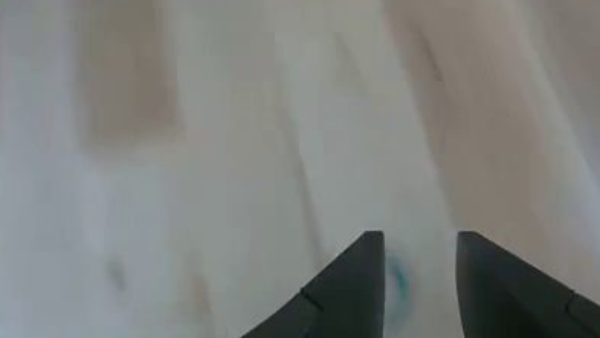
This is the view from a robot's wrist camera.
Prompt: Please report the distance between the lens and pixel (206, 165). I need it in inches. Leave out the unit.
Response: 7.5

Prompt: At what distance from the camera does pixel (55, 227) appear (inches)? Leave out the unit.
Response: 8.3

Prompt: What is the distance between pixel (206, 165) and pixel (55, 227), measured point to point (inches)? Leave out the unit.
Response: 2.7

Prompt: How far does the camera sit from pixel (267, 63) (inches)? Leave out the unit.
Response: 7.6

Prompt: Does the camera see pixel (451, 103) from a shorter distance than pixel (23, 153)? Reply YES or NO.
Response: YES.

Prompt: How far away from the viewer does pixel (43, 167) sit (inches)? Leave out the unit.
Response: 8.7

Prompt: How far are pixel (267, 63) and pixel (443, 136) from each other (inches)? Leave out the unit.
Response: 2.9

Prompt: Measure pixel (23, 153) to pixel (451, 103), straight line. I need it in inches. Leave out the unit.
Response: 7.1

